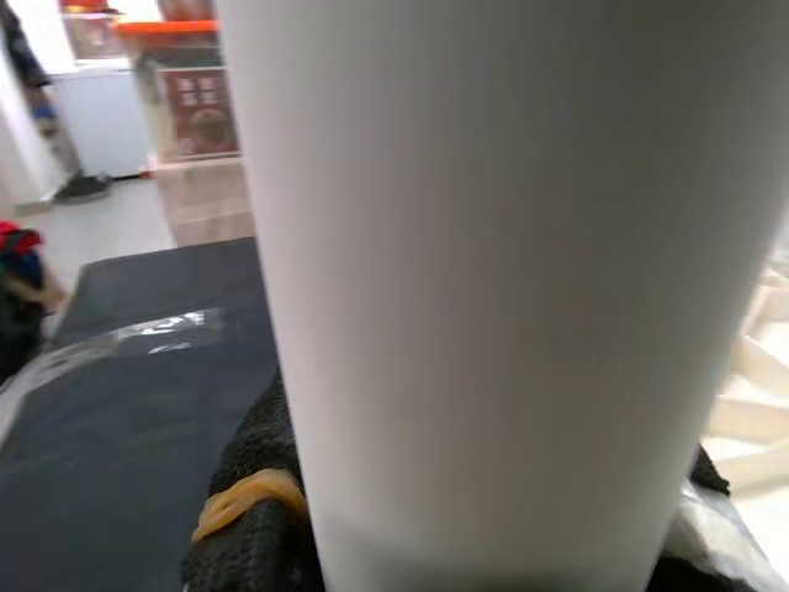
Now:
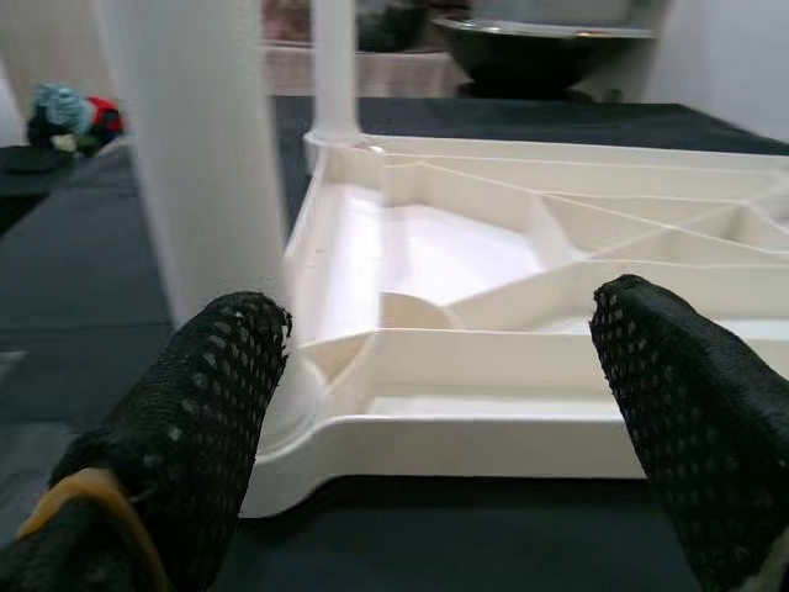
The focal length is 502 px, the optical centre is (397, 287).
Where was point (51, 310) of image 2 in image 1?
out of view
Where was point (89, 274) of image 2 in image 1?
out of view
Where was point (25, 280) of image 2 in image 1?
out of view
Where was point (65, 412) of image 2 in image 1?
out of view
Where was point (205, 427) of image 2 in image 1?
on the gripper
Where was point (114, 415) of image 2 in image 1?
on the gripper
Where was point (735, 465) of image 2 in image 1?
on the gripper
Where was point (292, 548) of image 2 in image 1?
out of view
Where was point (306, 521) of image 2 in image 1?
out of view
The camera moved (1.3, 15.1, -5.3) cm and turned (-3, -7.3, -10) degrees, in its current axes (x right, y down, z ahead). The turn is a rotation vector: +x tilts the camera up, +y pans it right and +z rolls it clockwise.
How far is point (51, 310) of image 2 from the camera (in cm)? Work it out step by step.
In image 1: out of view, so can't triangulate
Depth ≈ 25.4 cm
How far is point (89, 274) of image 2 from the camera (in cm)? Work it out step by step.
In image 1: out of view, so can't triangulate
Depth ≈ 28.6 cm
